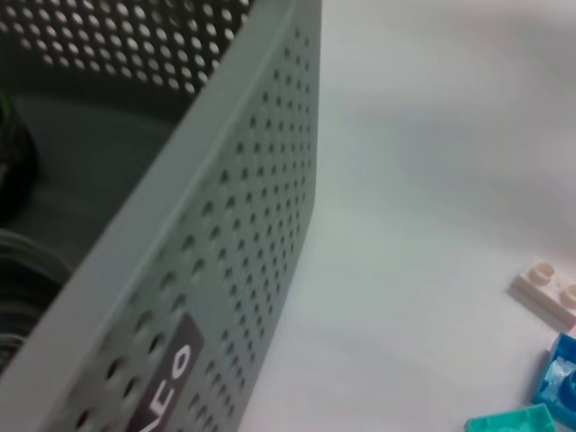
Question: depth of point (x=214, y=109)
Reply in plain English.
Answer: The depth is 113mm.

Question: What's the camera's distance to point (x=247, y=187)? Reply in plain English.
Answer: Estimated at 154mm.

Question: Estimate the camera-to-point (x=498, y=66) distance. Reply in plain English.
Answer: I'd say 343mm.

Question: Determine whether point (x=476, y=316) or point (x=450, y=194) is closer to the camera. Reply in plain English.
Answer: Point (x=476, y=316).

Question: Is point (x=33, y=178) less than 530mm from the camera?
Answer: Yes.

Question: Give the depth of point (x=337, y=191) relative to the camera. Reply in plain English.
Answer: 293mm, roughly.

